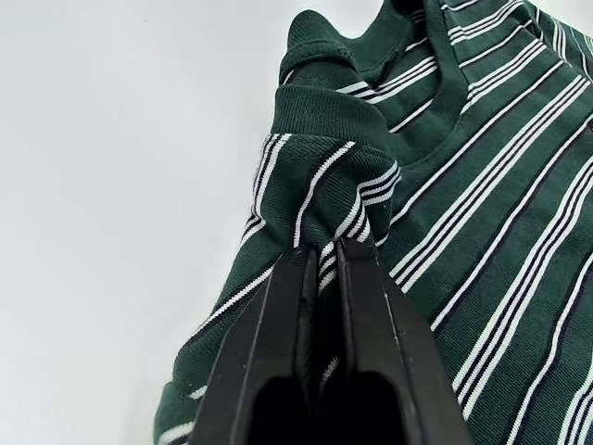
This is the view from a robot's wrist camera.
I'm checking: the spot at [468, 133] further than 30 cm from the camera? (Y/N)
N

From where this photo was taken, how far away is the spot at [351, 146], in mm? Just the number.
97

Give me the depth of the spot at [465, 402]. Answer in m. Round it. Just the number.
0.09

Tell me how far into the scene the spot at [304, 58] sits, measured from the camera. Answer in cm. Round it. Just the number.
11

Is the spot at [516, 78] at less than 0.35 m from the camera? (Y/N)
Y

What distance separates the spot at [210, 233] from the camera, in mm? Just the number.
116

